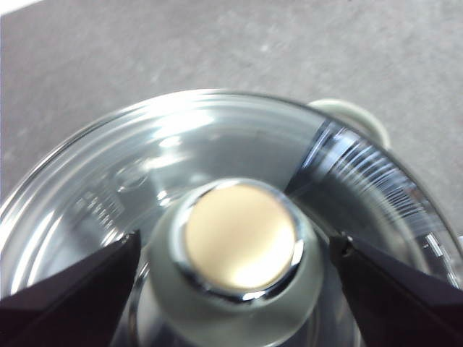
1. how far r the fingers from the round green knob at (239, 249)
2.2 centimeters.
